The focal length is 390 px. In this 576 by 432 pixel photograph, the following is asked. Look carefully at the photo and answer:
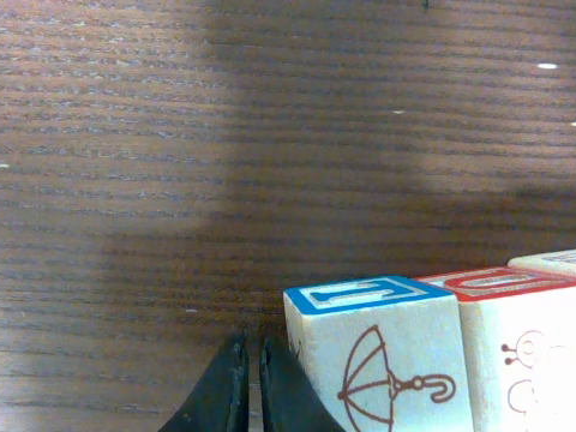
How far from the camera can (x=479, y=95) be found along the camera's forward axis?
109 millimetres

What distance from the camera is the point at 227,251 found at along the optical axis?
9.8cm

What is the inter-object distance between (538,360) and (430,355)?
2.1 centimetres

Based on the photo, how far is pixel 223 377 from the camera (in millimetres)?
70

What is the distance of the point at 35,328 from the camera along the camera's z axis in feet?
0.298

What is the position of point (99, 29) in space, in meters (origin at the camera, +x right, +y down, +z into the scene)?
(-0.048, -0.047, 0.094)

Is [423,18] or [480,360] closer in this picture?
[480,360]

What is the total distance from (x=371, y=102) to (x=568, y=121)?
0.182ft

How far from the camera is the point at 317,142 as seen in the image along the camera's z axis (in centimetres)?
10.2

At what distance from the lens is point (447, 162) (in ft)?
0.352

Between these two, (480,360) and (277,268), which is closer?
(480,360)

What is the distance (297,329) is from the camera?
0.260ft

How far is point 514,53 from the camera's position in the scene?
11.1cm

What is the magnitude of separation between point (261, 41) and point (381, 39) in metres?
0.032

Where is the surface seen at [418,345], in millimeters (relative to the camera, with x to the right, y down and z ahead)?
(24, 24, 74)

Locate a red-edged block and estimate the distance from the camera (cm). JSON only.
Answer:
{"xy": [523, 348], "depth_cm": 7.6}

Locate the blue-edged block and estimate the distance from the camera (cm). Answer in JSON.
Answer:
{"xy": [379, 353], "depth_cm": 7.3}

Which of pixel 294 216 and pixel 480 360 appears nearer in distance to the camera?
pixel 480 360

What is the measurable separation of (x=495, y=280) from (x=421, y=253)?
19mm
